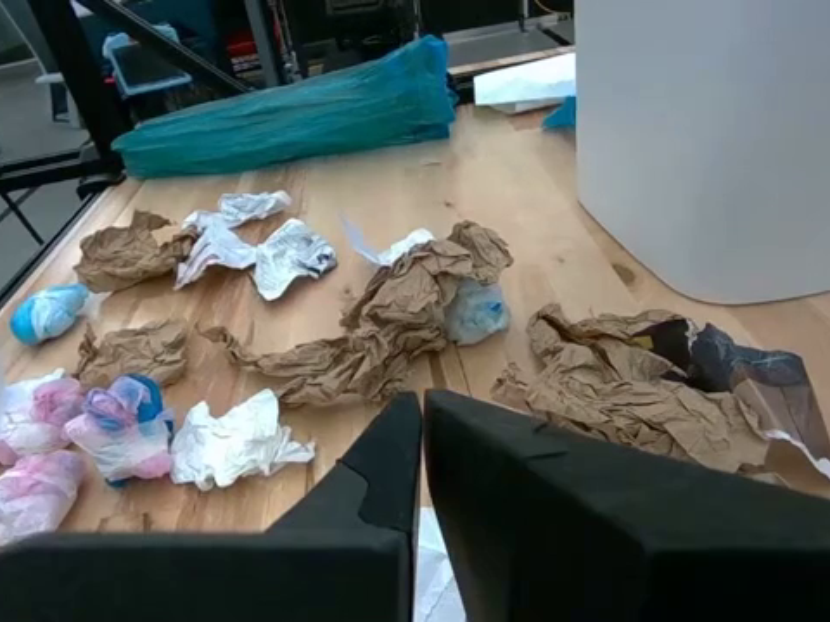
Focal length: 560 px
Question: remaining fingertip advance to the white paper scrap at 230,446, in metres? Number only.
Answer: 0.147

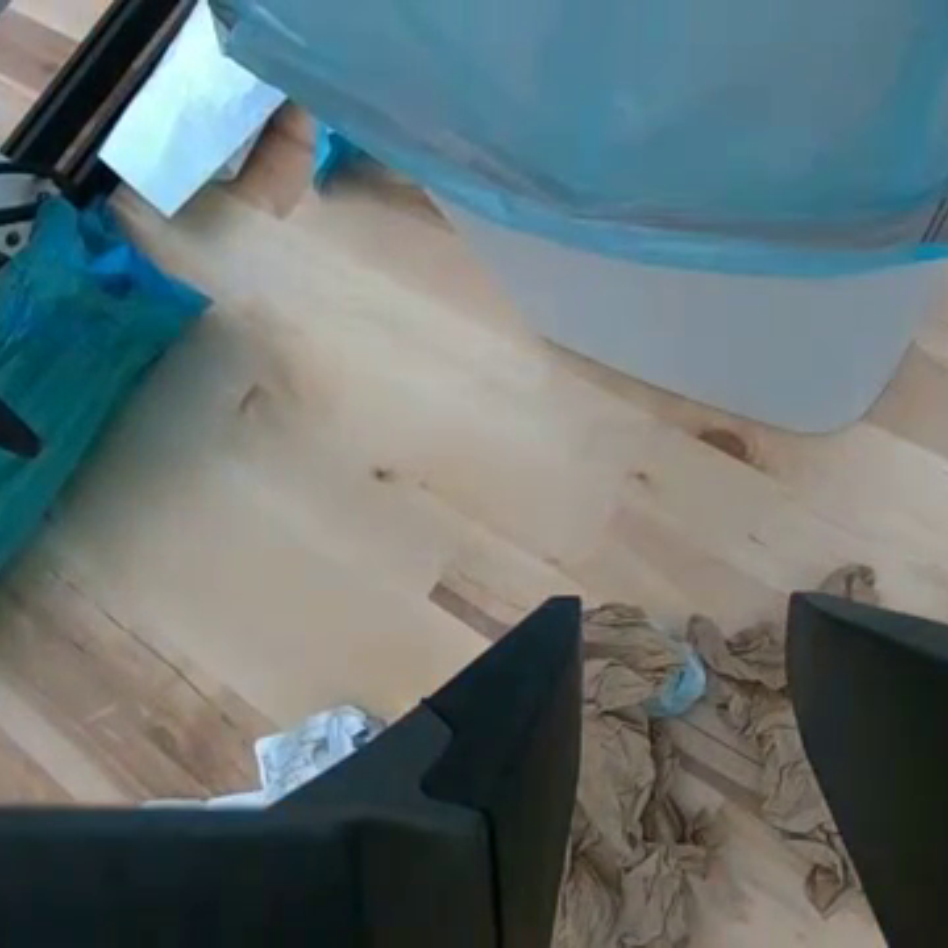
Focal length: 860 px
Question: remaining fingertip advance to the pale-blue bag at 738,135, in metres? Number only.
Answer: 0.084

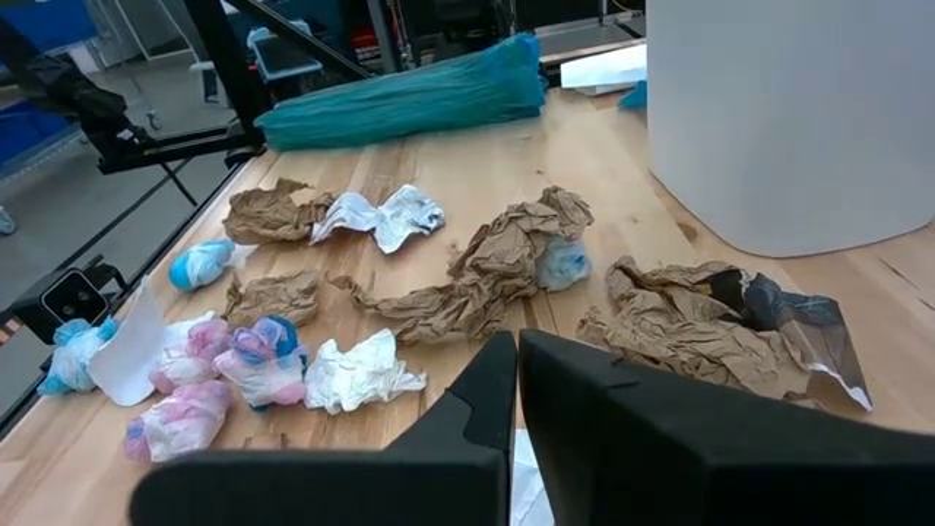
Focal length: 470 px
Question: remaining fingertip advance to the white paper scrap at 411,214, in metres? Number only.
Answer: 0.334

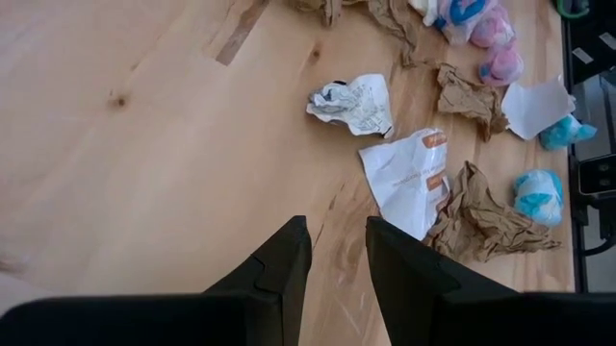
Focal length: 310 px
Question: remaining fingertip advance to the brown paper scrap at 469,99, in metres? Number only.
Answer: 0.201

